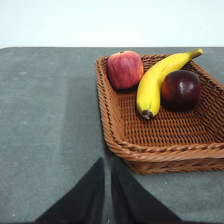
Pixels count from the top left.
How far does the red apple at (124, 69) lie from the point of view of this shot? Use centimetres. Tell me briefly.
Close to 38 centimetres.
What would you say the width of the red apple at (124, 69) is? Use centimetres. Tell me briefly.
Probably around 7 centimetres.
